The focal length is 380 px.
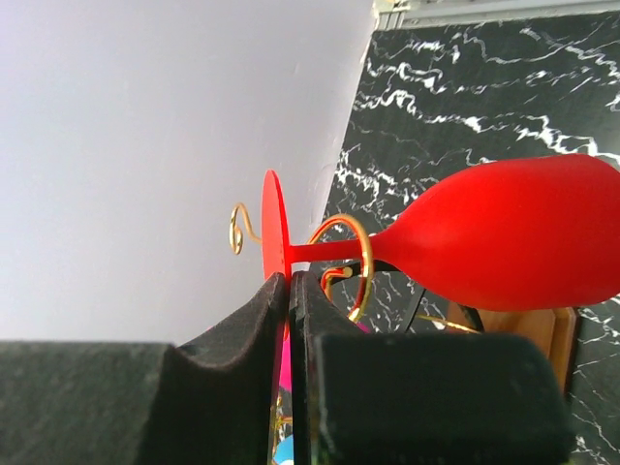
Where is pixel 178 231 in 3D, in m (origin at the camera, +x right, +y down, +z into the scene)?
(-0.245, -0.009, 0.707)

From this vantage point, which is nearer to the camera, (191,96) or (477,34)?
(477,34)

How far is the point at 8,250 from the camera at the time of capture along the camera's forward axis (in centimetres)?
61.9

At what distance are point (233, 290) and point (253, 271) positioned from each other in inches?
2.24

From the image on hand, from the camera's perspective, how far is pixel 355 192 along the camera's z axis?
2.176 feet

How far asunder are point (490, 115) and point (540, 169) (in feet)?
0.874

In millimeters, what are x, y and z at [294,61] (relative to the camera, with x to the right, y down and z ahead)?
(-27, -300, 651)

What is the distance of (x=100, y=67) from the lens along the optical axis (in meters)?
0.558

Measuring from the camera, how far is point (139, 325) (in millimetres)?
759

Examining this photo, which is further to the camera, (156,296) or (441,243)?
(156,296)

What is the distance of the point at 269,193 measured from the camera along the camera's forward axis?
17.4 centimetres

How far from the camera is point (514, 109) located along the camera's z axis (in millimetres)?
392

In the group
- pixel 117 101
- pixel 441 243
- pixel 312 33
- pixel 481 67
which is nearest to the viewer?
pixel 441 243

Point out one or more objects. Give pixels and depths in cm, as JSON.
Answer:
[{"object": "red bowl", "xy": [513, 233], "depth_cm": 17.0}]

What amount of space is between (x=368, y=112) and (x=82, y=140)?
1.515 ft

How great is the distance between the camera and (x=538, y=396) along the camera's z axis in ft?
0.103

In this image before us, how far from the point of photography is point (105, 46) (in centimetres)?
55.0

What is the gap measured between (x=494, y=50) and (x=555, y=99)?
0.106 metres
